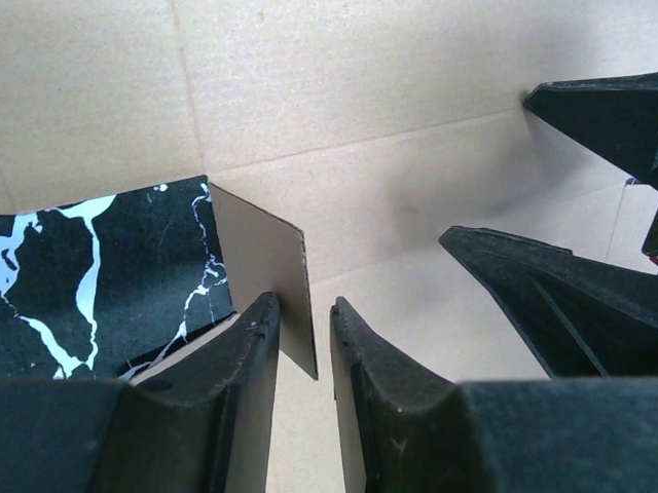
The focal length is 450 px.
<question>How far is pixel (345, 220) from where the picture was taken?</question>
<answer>19.3 cm.</answer>
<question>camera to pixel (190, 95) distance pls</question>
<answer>14.4 cm.</answer>
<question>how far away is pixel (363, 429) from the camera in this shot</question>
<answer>7.5 cm.</answer>
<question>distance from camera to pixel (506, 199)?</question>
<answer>23.6 cm.</answer>
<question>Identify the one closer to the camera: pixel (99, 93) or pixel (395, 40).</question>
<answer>Pixel (99, 93).</answer>
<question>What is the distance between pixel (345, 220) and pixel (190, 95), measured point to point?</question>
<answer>8.2 cm.</answer>
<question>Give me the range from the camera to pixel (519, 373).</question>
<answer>31.5 cm.</answer>
